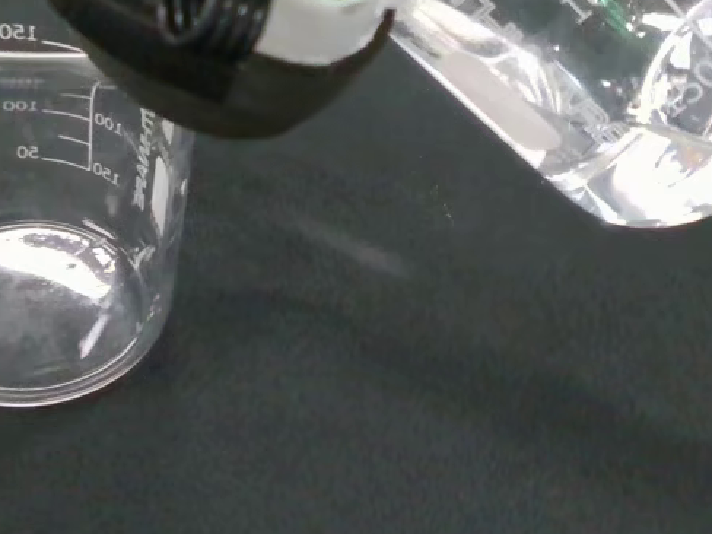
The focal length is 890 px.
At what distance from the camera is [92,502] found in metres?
0.191

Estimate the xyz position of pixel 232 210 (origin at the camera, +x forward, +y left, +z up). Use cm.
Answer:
(25.5, 3.5, 1.6)

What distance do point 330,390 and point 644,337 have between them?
3.89 inches

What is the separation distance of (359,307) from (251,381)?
39mm

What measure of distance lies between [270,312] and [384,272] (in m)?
0.038

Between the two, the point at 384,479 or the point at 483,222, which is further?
the point at 483,222

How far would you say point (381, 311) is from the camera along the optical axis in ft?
0.802

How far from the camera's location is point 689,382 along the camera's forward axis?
25.4 centimetres

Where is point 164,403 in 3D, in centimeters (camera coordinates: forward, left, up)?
(21.0, 4.5, -3.2)

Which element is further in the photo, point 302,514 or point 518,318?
point 518,318

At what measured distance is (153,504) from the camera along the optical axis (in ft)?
0.638

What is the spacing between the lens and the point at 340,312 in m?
0.241

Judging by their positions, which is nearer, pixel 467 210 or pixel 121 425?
pixel 121 425

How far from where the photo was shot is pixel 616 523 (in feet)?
0.718

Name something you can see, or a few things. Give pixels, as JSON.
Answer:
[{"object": "tilted beaker", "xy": [623, 66]}, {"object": "standing beaker", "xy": [34, 256]}]

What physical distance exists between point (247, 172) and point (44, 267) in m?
0.069

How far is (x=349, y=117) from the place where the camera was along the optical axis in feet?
0.972

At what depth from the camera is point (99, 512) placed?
7.50 inches
